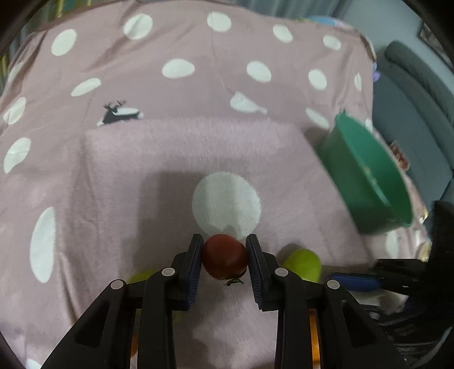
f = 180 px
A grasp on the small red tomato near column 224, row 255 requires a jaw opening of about 3.1 centimetres.
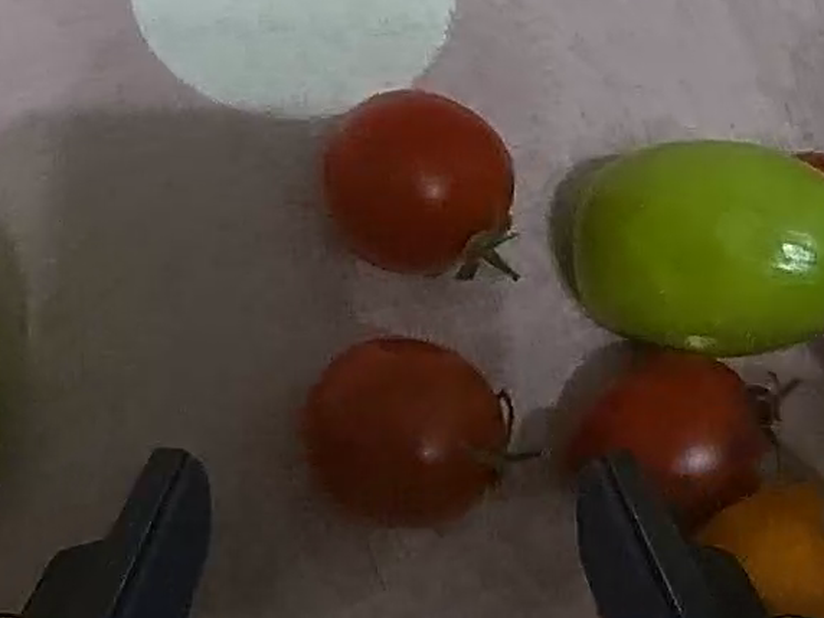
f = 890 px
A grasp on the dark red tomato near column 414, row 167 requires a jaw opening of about 3.1 centimetres.
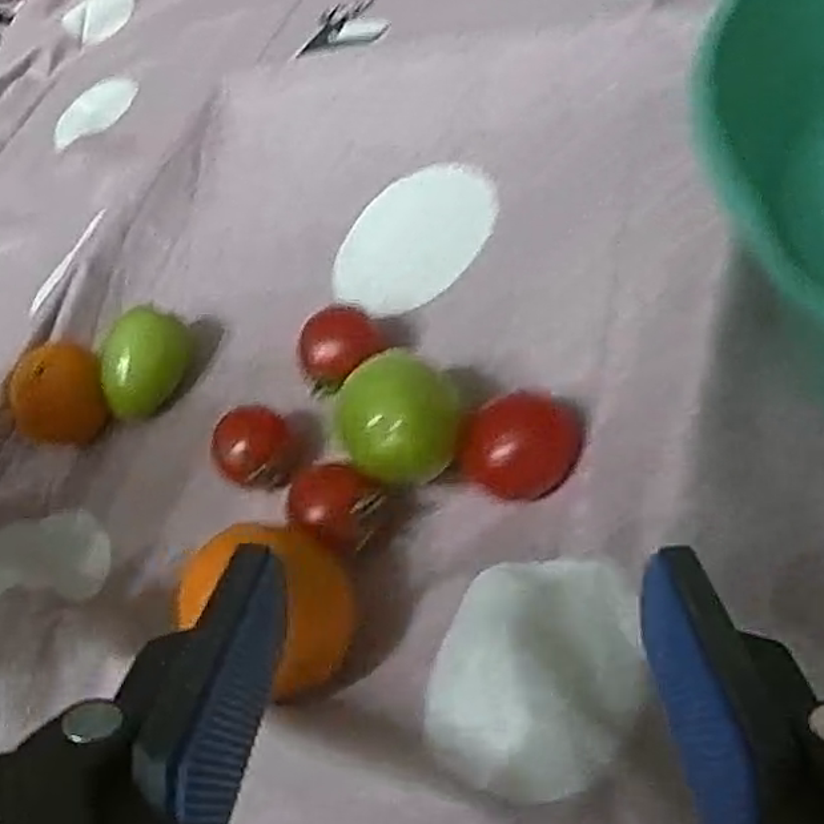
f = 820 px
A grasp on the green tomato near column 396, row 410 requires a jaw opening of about 3.5 centimetres.
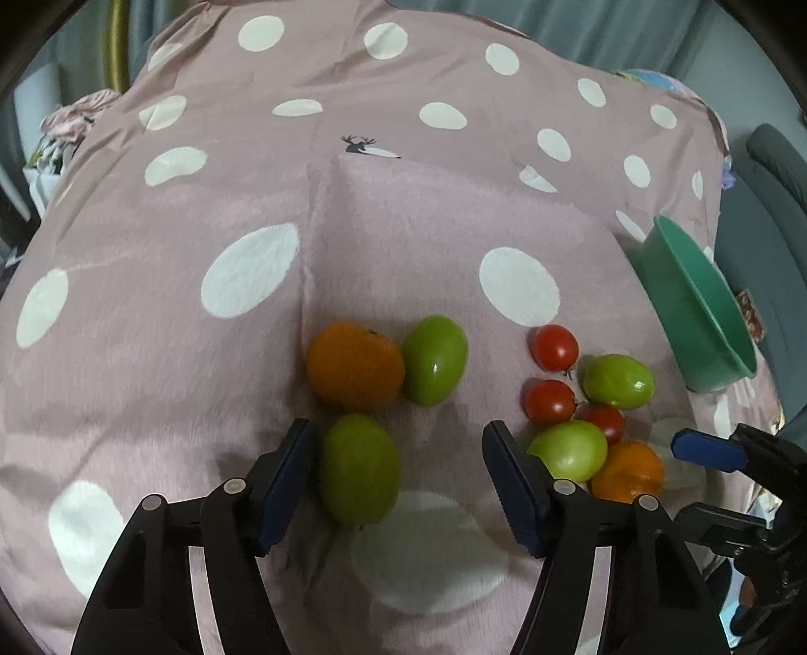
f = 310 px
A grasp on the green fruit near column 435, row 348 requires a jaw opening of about 3.3 centimetres.
